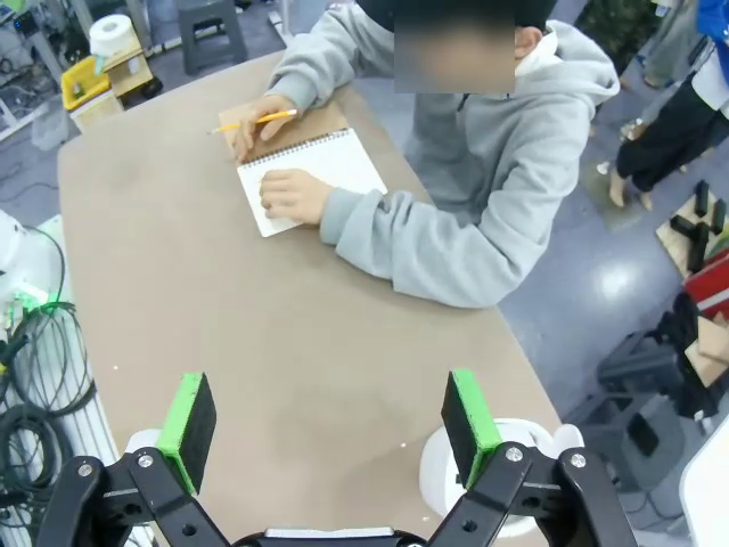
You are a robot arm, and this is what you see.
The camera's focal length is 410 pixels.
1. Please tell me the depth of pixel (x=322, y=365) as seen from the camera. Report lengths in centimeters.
55.2 cm
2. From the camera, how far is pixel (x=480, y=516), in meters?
0.074 m
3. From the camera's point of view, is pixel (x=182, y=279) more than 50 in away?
no
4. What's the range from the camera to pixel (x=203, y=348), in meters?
0.547 m
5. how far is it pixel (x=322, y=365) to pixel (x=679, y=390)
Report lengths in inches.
49.9 in
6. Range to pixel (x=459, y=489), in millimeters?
387 mm
